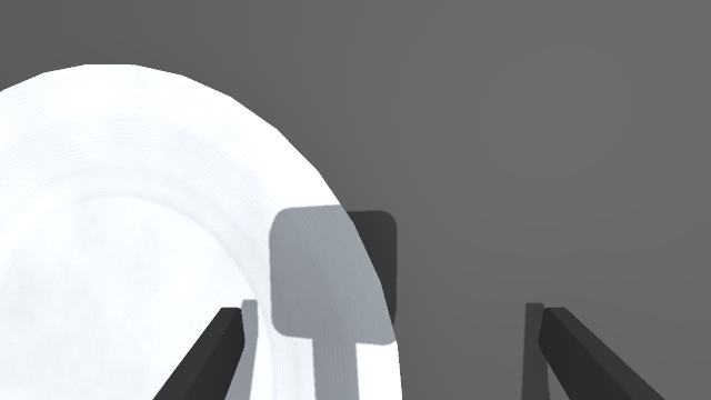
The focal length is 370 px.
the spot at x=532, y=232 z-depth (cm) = 13.0
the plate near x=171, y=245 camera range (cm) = 15.5
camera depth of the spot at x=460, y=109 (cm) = 13.5
